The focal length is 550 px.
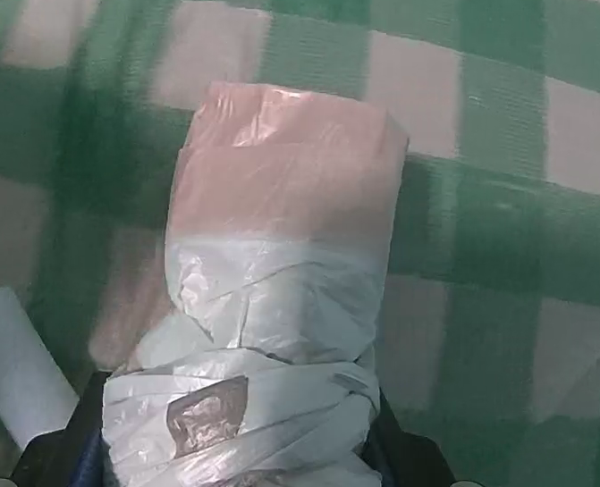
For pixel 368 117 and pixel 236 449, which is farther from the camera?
pixel 368 117

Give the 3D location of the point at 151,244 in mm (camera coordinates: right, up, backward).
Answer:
(-37, 0, -135)

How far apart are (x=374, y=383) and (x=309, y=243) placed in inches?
1.05

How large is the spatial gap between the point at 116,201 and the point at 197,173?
38 millimetres

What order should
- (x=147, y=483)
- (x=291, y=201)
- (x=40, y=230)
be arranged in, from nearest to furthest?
(x=147, y=483), (x=291, y=201), (x=40, y=230)

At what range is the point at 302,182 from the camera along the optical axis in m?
0.103

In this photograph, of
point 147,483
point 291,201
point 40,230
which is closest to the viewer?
point 147,483

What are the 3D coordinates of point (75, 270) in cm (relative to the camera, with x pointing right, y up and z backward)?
(-5.6, -0.7, -13.0)

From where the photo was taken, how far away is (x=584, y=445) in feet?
0.452

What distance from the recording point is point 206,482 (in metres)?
0.077

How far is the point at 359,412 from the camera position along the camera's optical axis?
87 mm

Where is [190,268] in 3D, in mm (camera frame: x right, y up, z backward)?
(-20, -5, -101)

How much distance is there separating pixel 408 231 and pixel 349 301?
5.6 cm

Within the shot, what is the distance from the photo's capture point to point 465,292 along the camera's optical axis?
0.469ft

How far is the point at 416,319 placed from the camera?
140 millimetres

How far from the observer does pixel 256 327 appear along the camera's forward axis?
91 millimetres

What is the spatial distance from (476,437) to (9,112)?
0.508 ft

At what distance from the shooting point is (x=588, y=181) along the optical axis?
0.155 m

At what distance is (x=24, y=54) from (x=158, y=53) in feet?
0.132

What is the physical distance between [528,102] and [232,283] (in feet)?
0.375

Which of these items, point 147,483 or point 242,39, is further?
point 242,39

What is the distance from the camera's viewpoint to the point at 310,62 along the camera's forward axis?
15.0cm

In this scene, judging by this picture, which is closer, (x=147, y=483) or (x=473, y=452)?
(x=147, y=483)
